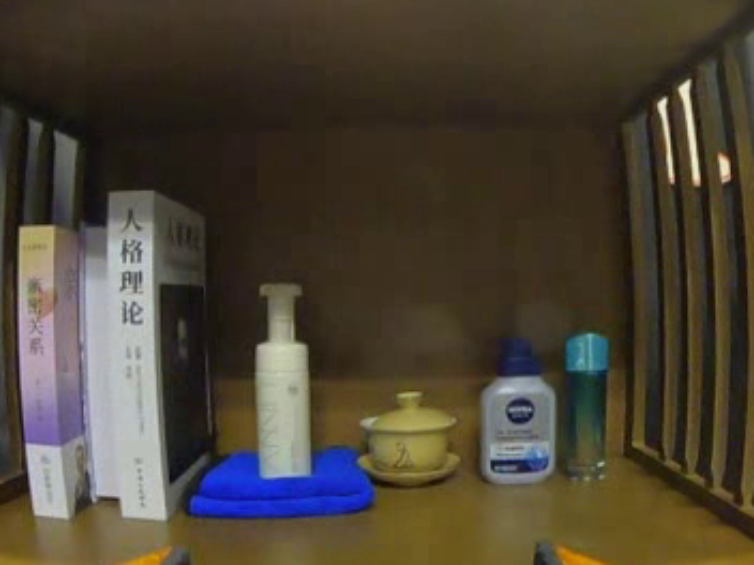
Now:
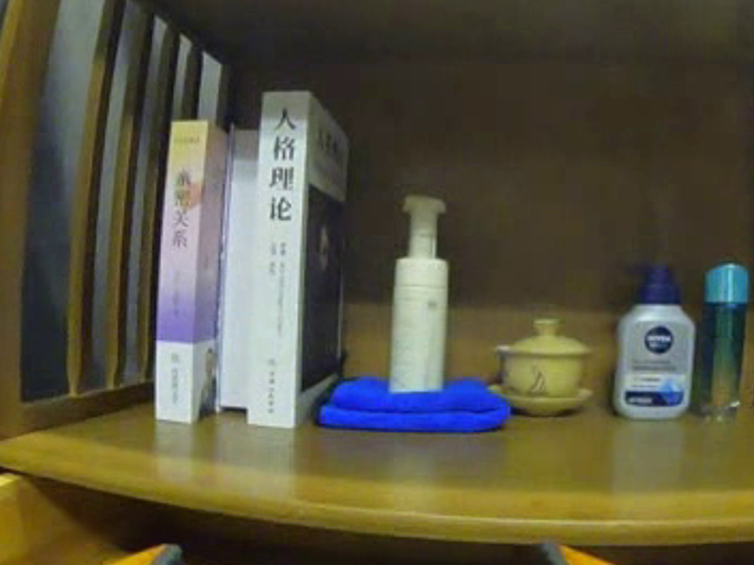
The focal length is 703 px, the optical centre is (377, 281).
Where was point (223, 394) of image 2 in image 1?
[97, 486]
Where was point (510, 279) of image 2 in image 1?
[374, 346]
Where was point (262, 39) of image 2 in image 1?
[114, 117]
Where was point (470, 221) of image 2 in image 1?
[331, 289]
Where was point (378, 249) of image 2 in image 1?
[241, 326]
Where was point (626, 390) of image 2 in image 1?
[491, 458]
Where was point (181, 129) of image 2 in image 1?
[28, 235]
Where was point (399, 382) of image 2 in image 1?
[267, 465]
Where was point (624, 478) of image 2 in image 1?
[492, 551]
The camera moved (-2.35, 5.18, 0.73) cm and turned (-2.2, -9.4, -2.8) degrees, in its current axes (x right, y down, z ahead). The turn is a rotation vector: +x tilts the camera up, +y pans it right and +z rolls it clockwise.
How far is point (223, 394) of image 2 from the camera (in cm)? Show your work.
In image 1: (97, 486)
Lens distortion: too large to triangulate
Depth by eye ≈ 50.9 cm
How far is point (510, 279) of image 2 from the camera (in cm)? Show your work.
In image 1: (374, 346)
Lens distortion: too large to triangulate
Depth by eye ≈ 63.9 cm
